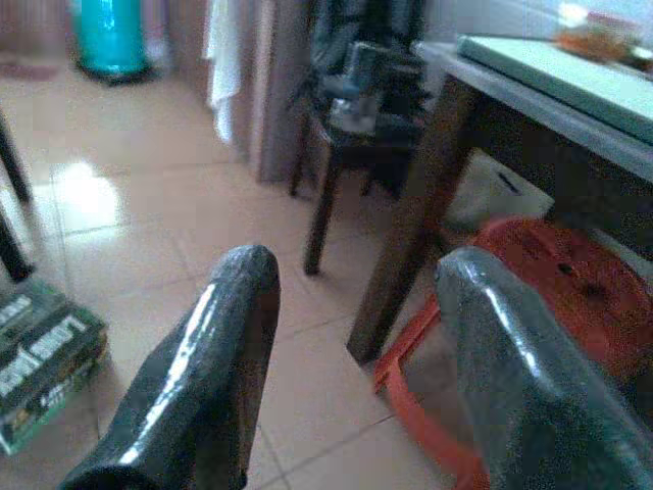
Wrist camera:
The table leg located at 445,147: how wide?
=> About 7.7 centimetres across.
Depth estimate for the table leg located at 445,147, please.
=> The depth is 59.4 centimetres.
